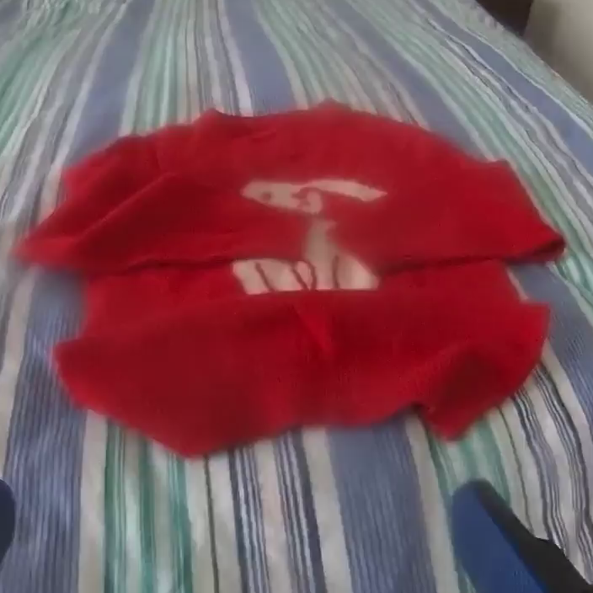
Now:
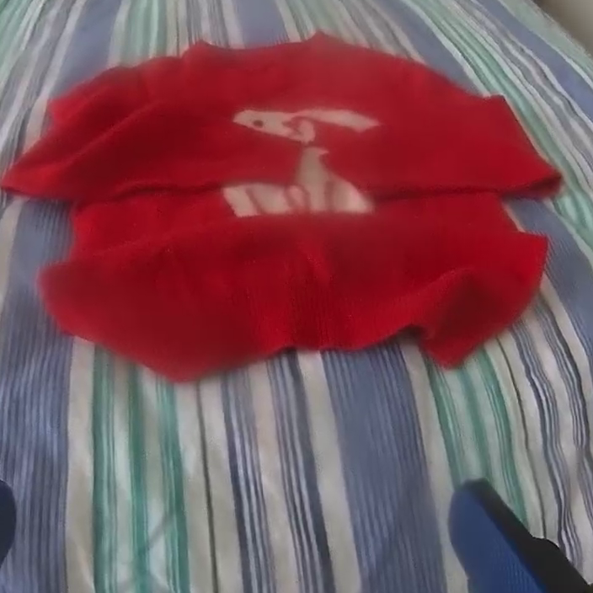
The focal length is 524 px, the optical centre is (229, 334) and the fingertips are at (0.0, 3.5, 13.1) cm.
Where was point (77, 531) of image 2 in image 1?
out of view
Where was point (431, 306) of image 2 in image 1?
[433, 380]
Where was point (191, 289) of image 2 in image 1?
[201, 365]
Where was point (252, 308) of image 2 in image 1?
[259, 385]
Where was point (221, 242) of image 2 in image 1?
[230, 318]
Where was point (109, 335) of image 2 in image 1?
[121, 410]
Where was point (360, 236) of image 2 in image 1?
[365, 310]
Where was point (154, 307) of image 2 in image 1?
[164, 383]
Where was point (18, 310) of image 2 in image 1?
[32, 382]
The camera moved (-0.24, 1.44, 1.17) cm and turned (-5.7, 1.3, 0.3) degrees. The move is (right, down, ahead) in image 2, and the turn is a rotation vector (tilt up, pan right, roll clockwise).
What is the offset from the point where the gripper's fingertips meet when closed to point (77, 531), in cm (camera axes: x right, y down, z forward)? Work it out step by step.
In image 1: out of view, so can't triangulate
Depth ≈ 24.6 cm
Right of the camera ≈ -7.8 cm
Down from the camera ≈ 10.1 cm
From the fingertips = (right, down, depth) − fingertips = (-7.8, 10.1, 24.6) − (0.0, 3.5, 13.1) = (-7.8, 6.6, 11.5) cm
Between the fingers? no
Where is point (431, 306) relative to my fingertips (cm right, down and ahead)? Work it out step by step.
In image 1: (433, 380)
Lens distortion: too large to triangulate
Depth ≈ 30.0 cm
Right of the camera ≈ 12.3 cm
Down from the camera ≈ -1.7 cm
From the fingertips = (right, down, depth) − fingertips = (12.3, -1.7, 30.0) − (0.0, 3.5, 13.1) = (12.3, -5.2, 16.9) cm
Between the fingers? no
